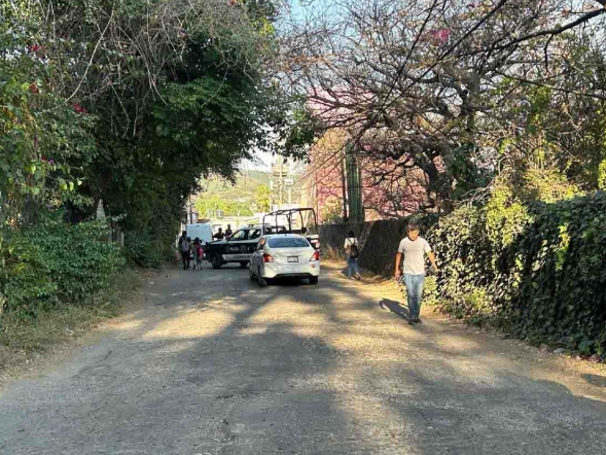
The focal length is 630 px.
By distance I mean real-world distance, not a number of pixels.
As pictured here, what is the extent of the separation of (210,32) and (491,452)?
9750 mm

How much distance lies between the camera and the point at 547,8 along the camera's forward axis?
43.0 feet

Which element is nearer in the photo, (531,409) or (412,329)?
(531,409)

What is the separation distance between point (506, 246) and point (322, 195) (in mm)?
32750

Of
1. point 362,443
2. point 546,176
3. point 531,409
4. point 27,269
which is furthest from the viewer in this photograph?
point 546,176

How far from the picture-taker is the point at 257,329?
34.8 ft

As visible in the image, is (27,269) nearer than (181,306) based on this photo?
Yes

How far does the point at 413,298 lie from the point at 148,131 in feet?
24.1

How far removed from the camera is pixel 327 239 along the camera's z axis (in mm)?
37015

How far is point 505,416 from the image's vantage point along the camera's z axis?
5614 mm

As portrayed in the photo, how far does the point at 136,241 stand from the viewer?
2496cm

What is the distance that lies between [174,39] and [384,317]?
6854 millimetres

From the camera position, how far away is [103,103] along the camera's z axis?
532 inches

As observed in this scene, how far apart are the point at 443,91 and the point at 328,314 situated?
717 cm

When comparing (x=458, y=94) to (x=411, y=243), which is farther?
(x=458, y=94)

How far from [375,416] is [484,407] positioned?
110cm

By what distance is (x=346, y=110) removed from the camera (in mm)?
17543

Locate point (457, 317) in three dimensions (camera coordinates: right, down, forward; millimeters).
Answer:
(2884, 1683, 11761)

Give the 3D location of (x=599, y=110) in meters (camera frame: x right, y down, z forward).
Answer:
(5.99, -2.36, 12.75)

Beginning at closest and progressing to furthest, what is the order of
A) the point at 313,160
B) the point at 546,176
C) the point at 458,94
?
the point at 546,176 < the point at 458,94 < the point at 313,160

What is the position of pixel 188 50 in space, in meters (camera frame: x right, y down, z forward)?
(-2.39, -3.68, 13.09)

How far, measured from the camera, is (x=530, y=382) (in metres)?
6.93

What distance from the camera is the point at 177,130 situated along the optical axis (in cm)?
1360
